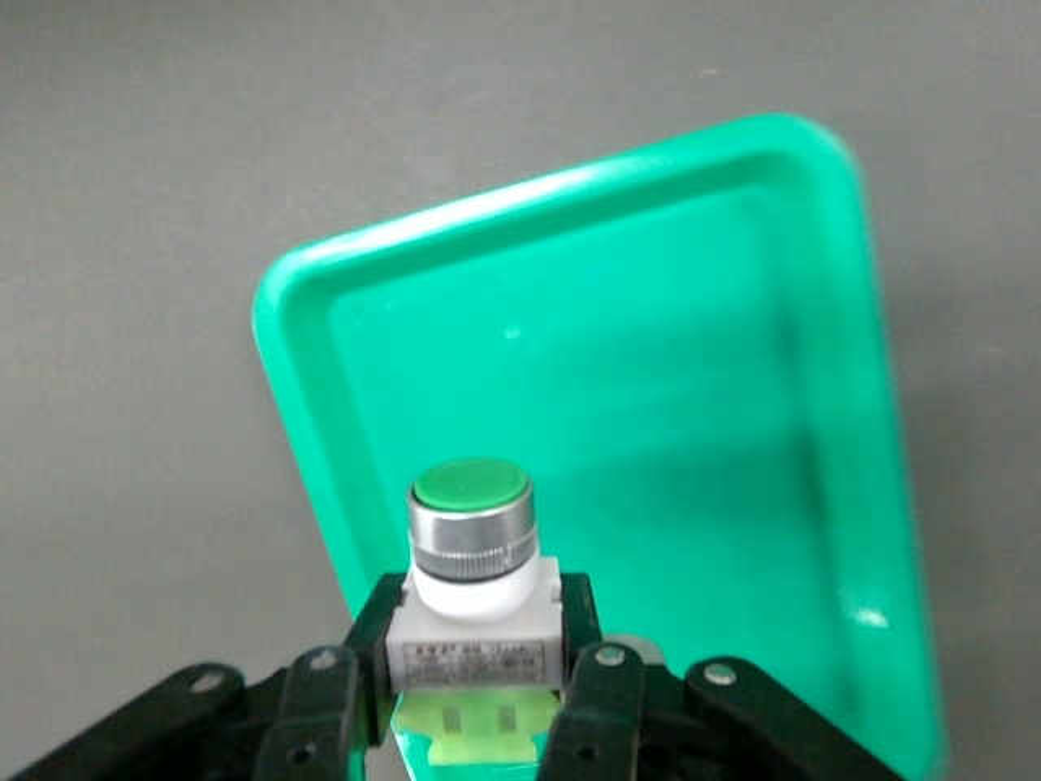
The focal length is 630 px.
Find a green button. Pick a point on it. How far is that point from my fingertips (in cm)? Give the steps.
Where the fingertips would meet: pixel (485, 635), depth ≈ 16.4 cm
Green button: pixel (472, 484), depth ≈ 13.5 cm
Forward = object depth - fingertip depth = 13.5 - 16.4 = -2.9 cm
Right of the fingertips ≈ -0.1 cm
Down from the fingertips ≈ -4.4 cm
Straight-line distance = √(forward² + right² + down²) = √((-2.9)² + (-0.1)² + (-4.4)²) = 5.3 cm
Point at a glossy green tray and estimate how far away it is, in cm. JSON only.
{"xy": [644, 326], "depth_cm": 29.0}
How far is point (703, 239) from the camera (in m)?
0.28
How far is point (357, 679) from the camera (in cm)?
11.3
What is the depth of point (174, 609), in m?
0.35
